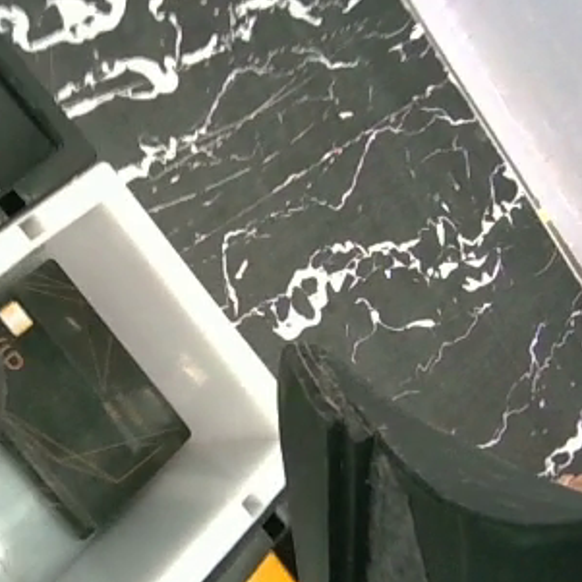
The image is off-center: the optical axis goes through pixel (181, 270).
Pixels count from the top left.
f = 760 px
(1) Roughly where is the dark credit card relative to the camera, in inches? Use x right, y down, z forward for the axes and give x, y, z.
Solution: (-1.7, 2.1, 11.3)
